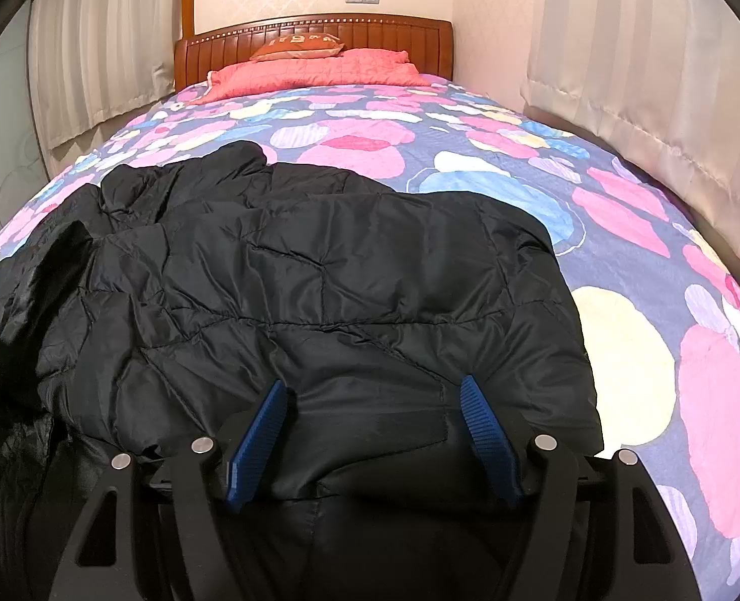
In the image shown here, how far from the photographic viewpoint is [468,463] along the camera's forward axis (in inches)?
3.60

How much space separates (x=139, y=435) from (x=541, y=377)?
0.161m

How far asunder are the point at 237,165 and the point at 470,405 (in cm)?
25.8

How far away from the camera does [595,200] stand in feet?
0.916

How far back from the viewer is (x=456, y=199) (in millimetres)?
166

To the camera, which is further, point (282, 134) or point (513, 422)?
point (282, 134)

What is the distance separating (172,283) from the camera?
0.144m

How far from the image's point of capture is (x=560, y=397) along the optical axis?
0.099 meters

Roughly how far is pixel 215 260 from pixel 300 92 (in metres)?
0.890

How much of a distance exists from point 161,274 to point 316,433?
128 mm

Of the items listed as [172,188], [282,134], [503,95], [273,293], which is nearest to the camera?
[273,293]

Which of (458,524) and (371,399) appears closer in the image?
(458,524)

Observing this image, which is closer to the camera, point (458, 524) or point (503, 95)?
point (458, 524)

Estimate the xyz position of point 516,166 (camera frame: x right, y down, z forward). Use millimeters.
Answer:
(180, -166, 325)

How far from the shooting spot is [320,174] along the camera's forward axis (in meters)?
0.221

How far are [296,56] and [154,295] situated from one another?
1.235 m

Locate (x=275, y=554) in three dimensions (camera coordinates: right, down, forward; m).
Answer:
(-0.030, 0.079, 0.069)

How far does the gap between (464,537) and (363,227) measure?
0.142 m

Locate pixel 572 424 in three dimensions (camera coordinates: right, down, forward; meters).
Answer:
(0.077, 0.047, 0.092)

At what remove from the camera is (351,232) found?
0.506 feet

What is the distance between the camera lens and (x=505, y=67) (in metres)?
0.772

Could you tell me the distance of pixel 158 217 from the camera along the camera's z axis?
0.199 meters

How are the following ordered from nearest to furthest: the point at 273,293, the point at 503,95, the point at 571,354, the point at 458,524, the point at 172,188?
the point at 458,524, the point at 571,354, the point at 273,293, the point at 172,188, the point at 503,95
